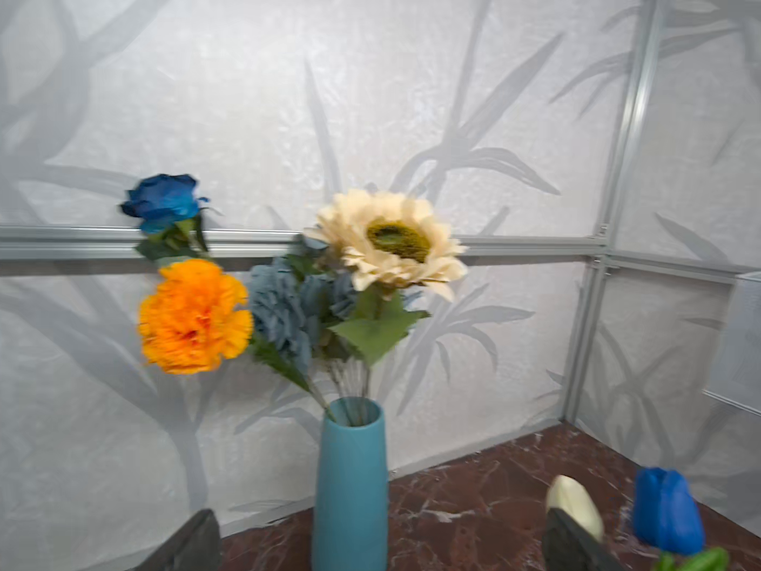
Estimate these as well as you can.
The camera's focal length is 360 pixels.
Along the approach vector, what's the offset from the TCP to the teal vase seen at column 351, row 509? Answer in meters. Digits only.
0.217
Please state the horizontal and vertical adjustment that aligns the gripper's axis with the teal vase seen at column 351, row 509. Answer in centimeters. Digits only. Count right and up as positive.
(-2.9, -27.2)
